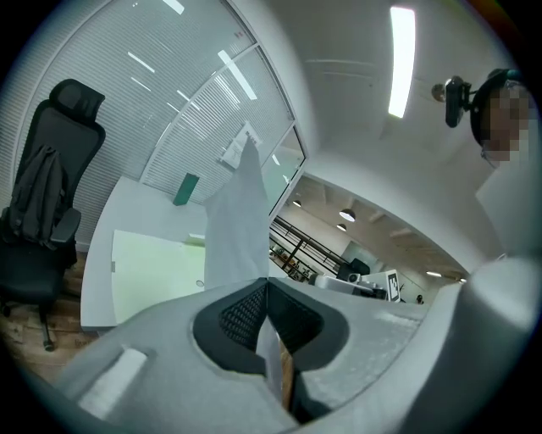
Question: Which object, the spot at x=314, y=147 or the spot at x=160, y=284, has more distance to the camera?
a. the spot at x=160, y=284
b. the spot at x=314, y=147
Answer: b

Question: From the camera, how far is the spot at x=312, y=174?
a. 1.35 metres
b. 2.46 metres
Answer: b

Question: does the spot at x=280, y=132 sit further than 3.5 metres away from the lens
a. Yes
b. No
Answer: b

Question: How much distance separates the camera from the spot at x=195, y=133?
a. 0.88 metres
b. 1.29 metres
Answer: a

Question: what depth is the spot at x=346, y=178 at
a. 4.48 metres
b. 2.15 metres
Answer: b

